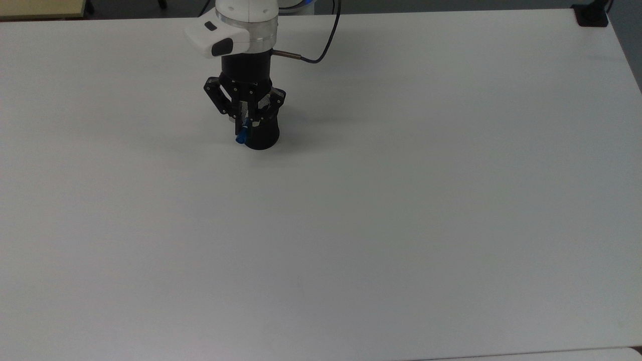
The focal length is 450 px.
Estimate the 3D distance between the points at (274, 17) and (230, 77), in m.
0.116
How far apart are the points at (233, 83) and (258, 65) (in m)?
0.067
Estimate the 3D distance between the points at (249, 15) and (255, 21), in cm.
1.2
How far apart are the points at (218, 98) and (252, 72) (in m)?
0.095
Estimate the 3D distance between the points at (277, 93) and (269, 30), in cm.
11.9
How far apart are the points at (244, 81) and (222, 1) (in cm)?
12.0
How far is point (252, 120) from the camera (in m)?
0.758
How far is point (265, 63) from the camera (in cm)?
67.0
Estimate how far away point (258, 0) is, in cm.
58.9
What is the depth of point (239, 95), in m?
0.727
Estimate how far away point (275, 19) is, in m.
0.626
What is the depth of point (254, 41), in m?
0.625
